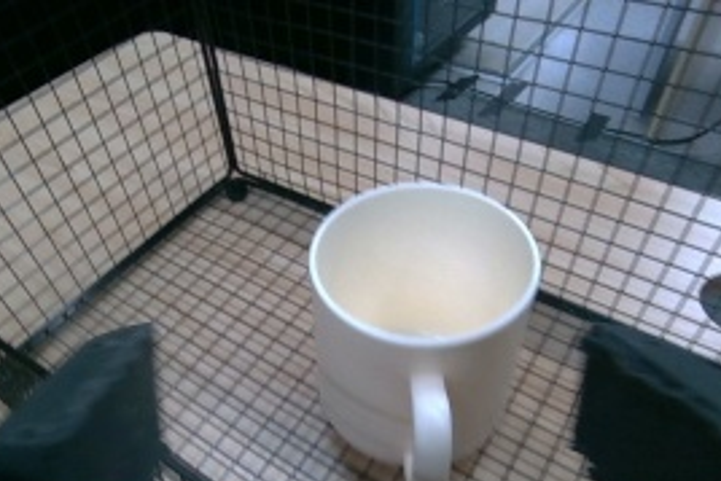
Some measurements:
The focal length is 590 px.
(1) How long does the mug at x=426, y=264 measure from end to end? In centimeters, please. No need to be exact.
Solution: 12 centimeters
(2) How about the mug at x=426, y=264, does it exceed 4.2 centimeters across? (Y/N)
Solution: Y
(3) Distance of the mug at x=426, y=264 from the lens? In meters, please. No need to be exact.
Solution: 0.27 meters
